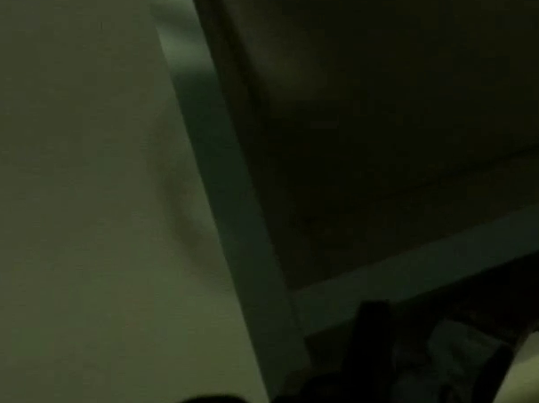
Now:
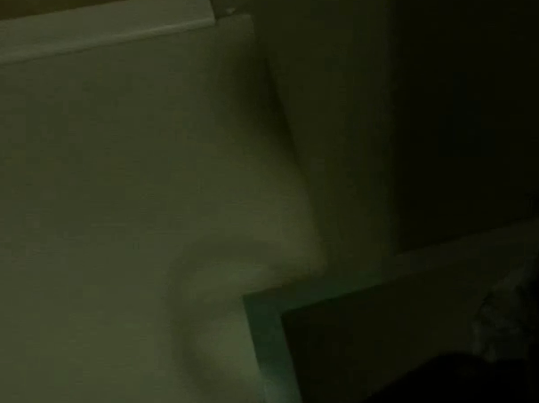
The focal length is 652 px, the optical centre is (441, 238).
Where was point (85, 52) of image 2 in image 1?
out of view
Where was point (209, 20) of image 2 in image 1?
out of view
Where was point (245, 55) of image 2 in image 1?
out of view
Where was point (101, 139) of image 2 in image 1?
out of view
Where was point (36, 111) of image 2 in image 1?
out of view
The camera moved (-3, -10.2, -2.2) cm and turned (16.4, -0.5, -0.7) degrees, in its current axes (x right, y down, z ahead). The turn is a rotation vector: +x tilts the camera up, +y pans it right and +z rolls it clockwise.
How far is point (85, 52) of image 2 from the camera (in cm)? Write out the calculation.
Match in image 1: out of view, so can't triangulate
Depth ≈ 89.4 cm
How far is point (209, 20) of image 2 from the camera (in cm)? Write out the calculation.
Match in image 1: out of view, so can't triangulate
Depth ≈ 95.5 cm
